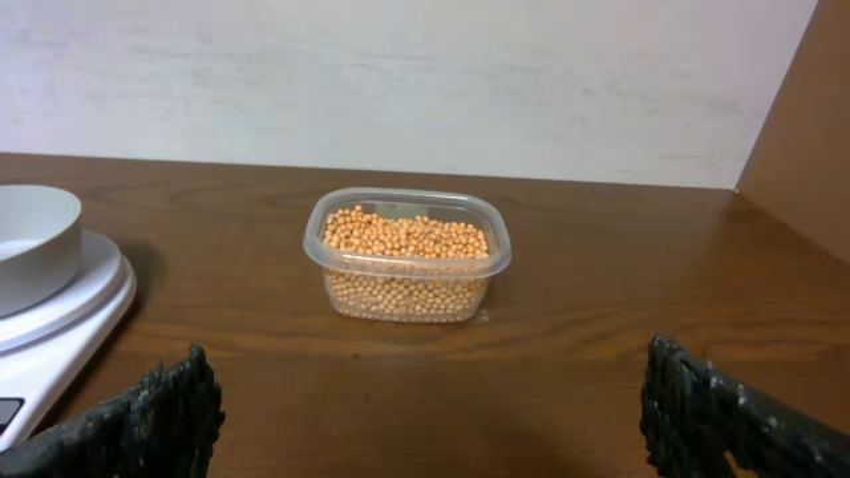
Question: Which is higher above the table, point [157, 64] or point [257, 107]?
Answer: point [157, 64]

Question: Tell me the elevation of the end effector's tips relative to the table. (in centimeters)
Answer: 16.5 cm

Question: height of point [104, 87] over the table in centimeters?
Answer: 9.7 cm

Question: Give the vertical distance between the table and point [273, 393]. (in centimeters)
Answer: 0.0 cm

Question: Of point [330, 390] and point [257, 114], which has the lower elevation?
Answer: point [330, 390]

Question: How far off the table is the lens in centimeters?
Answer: 24.3 cm

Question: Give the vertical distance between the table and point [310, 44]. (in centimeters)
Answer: 16.4 cm

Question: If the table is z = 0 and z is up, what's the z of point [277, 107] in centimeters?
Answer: 8.4 cm

